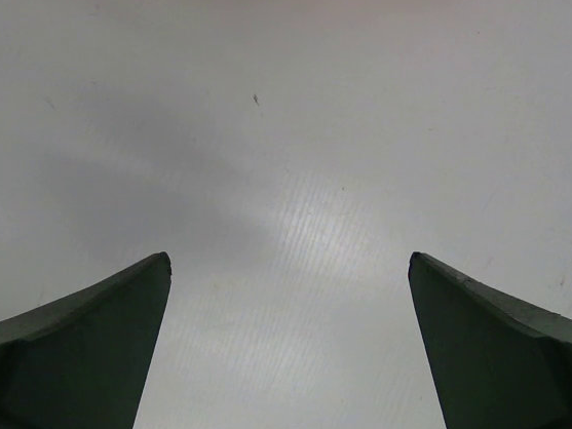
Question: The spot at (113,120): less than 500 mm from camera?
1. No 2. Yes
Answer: 2

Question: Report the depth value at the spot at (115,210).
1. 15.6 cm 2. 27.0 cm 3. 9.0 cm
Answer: 2

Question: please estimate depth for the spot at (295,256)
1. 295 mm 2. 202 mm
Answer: 1

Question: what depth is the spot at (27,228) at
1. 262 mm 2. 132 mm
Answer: 1

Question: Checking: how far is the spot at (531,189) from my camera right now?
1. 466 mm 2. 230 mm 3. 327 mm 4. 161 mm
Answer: 3

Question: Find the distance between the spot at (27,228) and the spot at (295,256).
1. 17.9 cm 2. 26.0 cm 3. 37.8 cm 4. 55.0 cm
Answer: 1

